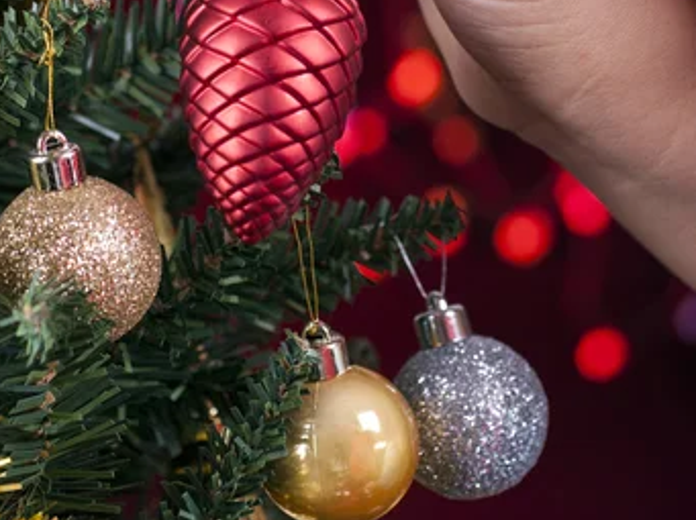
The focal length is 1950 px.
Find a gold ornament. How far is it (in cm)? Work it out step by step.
Position in the image: (76, 237)
Edge pixels: (27, 190), (150, 304)
Apparent span = √((150 − 27)² + (304 − 190)²) = 168 px
Physical span ≈ 3.4 cm
Distance = focal length × physical span ÷ apparent span = 1950 × 3.4 ÷ 168 = 39.5 cm
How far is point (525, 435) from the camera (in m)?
0.457
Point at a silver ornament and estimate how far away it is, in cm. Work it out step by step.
Position in the image: (472, 406)
Edge pixels: (437, 294), (499, 492)
Apparent span = √((499 − 437)² + (492 − 294)²) = 207 px
Physical span ≈ 4.8 cm
Distance = focal length × physical span ÷ apparent span = 1950 × 4.8 ÷ 207 = 45.2 cm
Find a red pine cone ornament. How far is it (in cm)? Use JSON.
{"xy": [268, 70], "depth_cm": 39.4}
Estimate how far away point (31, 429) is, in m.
0.372
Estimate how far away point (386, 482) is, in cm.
41.2
